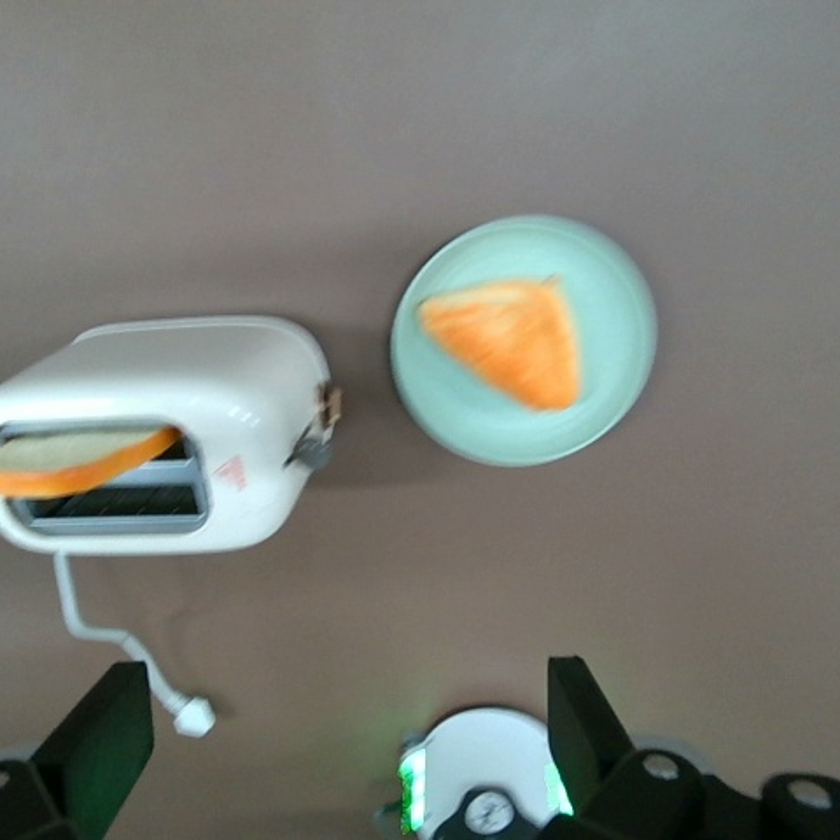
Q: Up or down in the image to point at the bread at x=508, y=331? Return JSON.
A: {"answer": "up"}
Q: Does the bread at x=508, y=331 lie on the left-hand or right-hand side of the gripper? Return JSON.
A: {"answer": "right"}
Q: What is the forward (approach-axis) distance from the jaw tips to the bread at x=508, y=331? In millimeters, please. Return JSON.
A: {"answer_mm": 360}
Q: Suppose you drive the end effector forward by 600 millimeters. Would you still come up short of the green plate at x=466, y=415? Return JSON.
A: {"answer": false}
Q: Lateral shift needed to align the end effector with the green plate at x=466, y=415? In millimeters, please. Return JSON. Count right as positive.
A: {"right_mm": 65}
